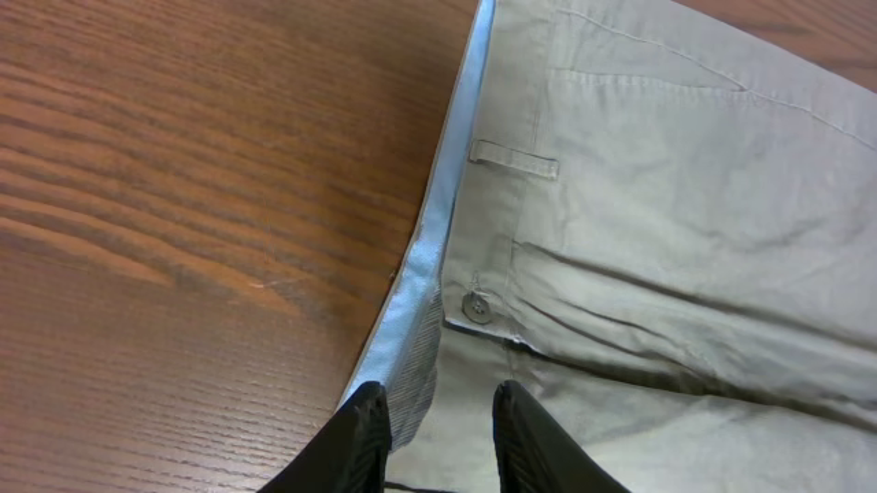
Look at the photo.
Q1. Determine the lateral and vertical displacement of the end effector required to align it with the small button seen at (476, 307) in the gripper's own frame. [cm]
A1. right: 1.8 cm, down: 5.8 cm

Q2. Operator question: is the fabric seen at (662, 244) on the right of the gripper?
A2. yes

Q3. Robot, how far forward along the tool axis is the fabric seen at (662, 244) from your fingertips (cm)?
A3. roughly 16.8 cm

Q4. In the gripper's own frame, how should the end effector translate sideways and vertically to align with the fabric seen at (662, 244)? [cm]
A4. right: 13.2 cm, down: 4.3 cm

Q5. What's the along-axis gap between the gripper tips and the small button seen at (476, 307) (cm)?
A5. roughly 12.5 cm

